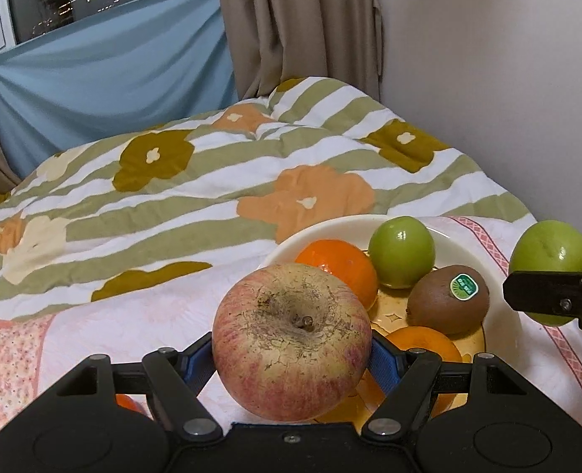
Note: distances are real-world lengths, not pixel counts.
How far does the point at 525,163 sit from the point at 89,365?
1003mm

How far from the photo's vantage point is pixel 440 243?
0.244 meters

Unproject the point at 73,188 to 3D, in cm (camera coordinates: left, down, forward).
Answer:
(66.3, -16.5, 78.3)

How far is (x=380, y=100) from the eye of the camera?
1.319 meters

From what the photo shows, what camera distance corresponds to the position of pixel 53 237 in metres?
0.619

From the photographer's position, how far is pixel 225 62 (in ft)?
3.968

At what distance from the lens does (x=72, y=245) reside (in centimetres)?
59.9

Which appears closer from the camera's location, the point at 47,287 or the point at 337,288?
the point at 337,288

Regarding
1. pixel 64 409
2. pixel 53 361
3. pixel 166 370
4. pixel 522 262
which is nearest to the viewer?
pixel 64 409

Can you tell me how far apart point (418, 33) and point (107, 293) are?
49.13 inches

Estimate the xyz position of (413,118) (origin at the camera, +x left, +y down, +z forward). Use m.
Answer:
(-0.496, -0.492, 1.151)

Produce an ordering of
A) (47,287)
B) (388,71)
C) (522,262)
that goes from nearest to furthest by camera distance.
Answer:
(522,262) → (47,287) → (388,71)

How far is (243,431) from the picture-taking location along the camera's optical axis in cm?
5.7

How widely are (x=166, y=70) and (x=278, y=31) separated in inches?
20.63

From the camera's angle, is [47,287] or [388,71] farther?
[388,71]

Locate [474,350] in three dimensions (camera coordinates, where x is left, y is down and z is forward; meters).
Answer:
(-0.135, 0.080, 0.190)

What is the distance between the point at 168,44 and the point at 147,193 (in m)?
0.809

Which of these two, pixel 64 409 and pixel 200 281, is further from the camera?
pixel 200 281

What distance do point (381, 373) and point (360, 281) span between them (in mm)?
95

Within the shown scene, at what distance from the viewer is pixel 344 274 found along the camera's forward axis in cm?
20.0

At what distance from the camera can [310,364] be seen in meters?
0.102

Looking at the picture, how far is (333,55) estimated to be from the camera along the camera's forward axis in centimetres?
115.4

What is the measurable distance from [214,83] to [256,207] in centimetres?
92.2
